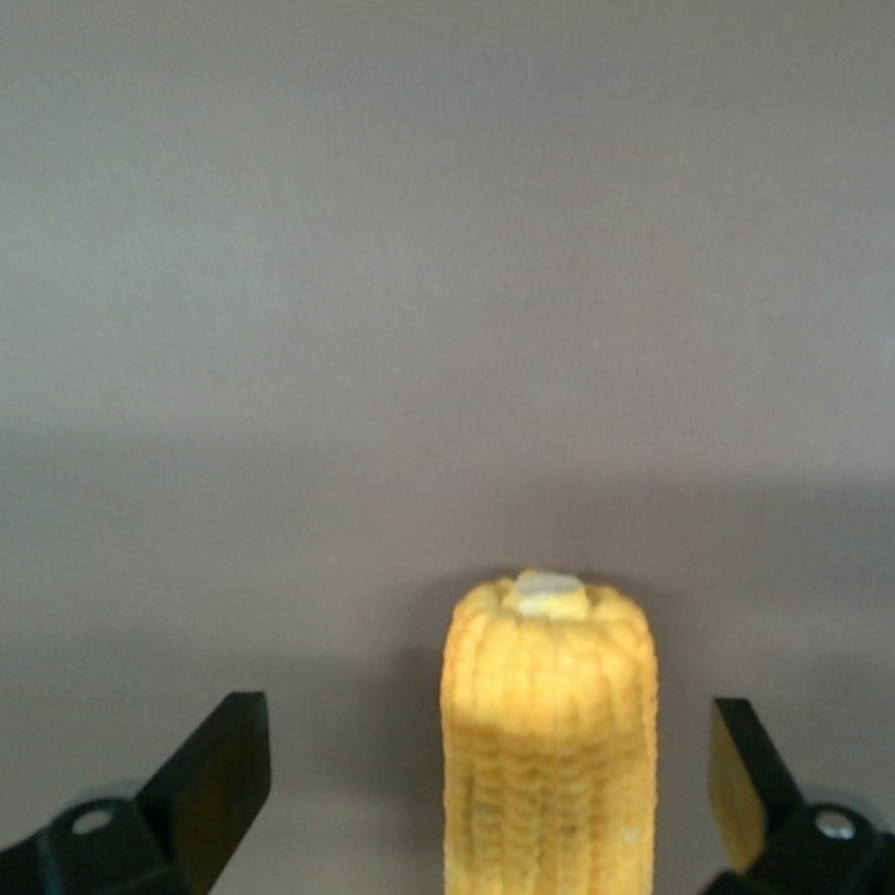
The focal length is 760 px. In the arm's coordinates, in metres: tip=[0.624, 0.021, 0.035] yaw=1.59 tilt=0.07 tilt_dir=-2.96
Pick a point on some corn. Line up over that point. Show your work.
Corn: at (551, 666)
Going straight down, the gripper lands at: (497, 710)
Error right in the picture: about 0.012 m
Error up in the picture: about 0.010 m
Picture right, in the arm's axes = (cos(yaw), sin(yaw)) = (cos(1.59), sin(1.59)) = (-0.019, 1.000)
Picture up, in the arm's axes = (-sin(yaw), cos(yaw)) = (-1.000, -0.019)
Move = error right * picture right + error up * picture up = 0.012 * (-0.019, 1.000) + 0.010 * (-1.000, -0.019) = (-0.010, 0.012) m
Target = tip + move = (0.624, 0.021) + (-0.010, 0.012) = (0.614, 0.033) m
Length of the move = sqrt((-0.010)^2 + 0.012^2) = 0.016 m
Lined up already (within 0.02 m)? 0.016 < 0.02, so yes
